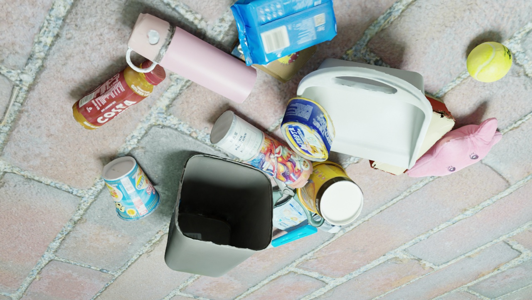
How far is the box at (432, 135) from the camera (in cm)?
74.3
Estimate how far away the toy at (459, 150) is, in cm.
76.8
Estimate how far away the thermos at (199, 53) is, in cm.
60.2
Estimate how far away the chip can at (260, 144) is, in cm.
75.5
